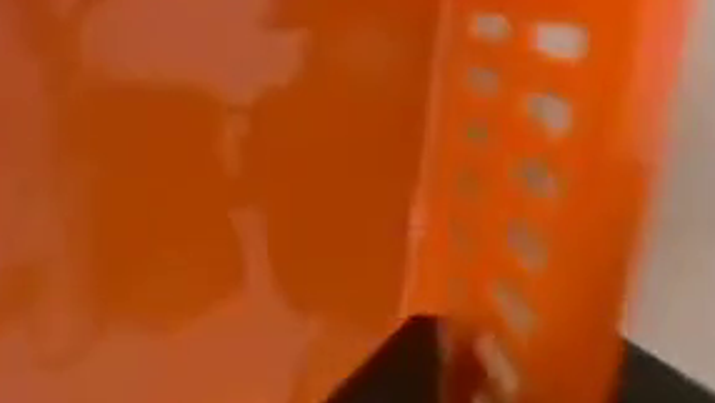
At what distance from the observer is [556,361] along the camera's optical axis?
0.08m

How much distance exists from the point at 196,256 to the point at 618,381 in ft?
0.25

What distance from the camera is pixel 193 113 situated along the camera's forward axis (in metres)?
0.13

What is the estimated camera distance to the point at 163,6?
12.6 centimetres

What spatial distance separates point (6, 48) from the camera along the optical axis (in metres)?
0.13

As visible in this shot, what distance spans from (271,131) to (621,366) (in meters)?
0.07

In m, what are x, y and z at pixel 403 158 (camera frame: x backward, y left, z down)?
(-0.128, -0.008, -0.007)

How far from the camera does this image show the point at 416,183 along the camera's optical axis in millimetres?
129

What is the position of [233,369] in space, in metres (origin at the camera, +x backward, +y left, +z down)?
(-0.138, 0.020, 0.028)

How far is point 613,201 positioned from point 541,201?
1.3 centimetres

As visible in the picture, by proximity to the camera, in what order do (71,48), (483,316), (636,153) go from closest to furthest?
1. (636,153)
2. (483,316)
3. (71,48)

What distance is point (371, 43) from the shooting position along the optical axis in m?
0.12

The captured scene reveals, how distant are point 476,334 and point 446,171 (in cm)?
3.0

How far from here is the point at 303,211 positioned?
0.13 metres

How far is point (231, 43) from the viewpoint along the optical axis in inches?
4.99

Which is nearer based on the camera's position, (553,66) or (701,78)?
(553,66)
